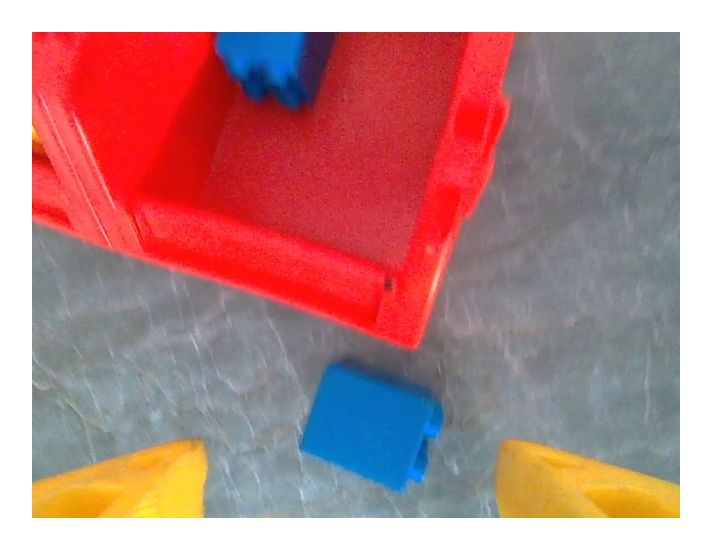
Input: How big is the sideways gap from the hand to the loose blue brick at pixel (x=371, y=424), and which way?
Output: 0.006 m right
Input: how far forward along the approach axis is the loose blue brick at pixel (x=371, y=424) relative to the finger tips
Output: roughly 0.044 m
